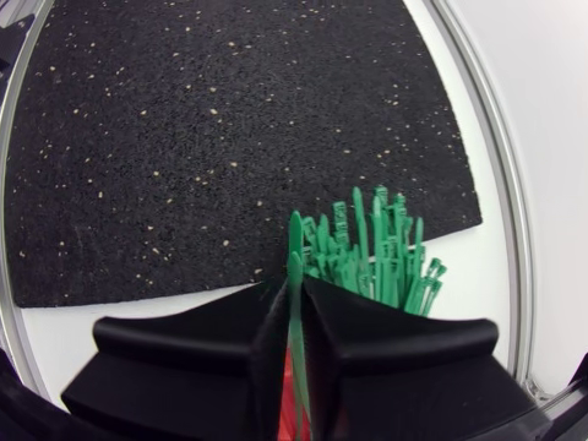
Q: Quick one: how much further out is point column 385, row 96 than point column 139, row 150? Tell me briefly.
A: Roughly 0.076 m farther from the camera.
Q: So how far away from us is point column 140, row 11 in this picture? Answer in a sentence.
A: I'd estimate 0.235 m.
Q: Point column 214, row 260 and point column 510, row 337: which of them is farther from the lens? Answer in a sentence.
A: I think point column 510, row 337.
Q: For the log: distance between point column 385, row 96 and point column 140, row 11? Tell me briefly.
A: About 0.332 m apart.
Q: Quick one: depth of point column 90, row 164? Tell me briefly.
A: 0.212 m or so.
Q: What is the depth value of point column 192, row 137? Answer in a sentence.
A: It's about 0.241 m away.
